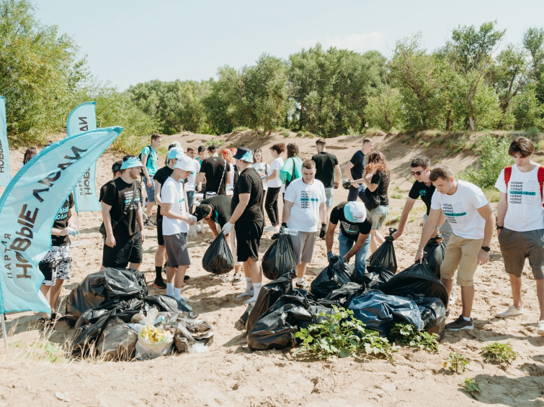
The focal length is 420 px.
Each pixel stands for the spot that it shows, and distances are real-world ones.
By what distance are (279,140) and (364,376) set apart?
24.7m

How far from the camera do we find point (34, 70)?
16934 mm

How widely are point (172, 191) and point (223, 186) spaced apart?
258cm

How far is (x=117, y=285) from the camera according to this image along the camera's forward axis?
14.1ft

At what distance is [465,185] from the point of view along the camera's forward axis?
160 inches

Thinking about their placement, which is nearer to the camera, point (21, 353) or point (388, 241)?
point (21, 353)

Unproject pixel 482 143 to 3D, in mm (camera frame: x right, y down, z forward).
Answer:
(9044, -2588, 17866)

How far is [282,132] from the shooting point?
2836 cm

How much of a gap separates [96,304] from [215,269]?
4.35 ft

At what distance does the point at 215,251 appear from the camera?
4946mm

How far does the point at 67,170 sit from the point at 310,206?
2669mm

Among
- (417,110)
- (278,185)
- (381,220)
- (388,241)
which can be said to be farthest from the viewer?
(417,110)

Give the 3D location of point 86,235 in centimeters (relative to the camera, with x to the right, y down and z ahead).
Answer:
(-389, 67, 879)

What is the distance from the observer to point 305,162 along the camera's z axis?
16.7ft

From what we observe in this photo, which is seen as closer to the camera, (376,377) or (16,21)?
(376,377)

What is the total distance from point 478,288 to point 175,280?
4.03 meters

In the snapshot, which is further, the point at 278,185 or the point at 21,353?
the point at 278,185

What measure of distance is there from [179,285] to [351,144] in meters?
20.3

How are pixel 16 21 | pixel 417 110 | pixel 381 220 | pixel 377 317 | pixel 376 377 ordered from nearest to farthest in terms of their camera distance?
pixel 376 377 < pixel 377 317 < pixel 381 220 < pixel 16 21 < pixel 417 110

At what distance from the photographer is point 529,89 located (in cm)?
2567

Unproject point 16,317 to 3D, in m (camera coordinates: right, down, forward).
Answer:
(-3.00, 1.34, 4.91)

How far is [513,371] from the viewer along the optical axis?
344 centimetres

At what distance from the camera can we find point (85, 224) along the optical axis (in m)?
9.78
